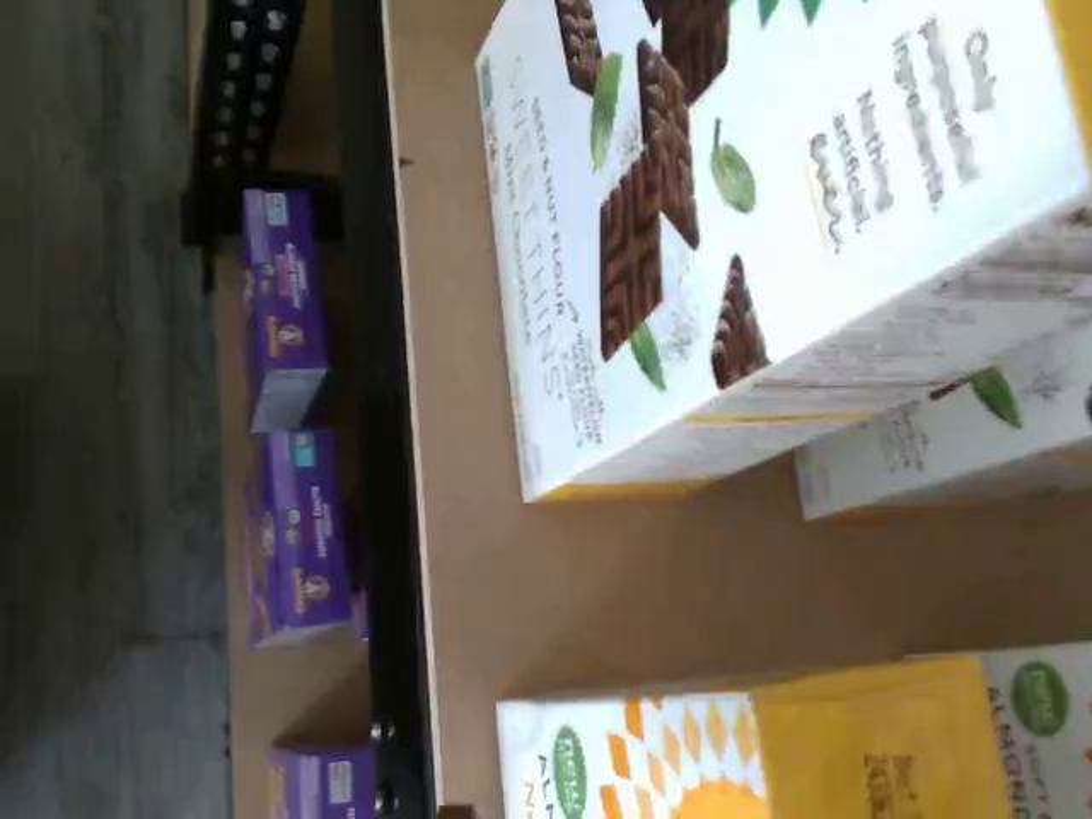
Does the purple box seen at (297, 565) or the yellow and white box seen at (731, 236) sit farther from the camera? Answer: purple box
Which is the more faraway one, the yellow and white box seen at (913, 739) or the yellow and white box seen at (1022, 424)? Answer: yellow and white box seen at (1022, 424)
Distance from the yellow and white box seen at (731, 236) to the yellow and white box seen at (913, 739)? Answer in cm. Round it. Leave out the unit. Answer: 9
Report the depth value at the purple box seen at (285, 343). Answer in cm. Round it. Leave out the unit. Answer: 74
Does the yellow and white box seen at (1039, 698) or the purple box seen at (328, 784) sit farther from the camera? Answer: purple box
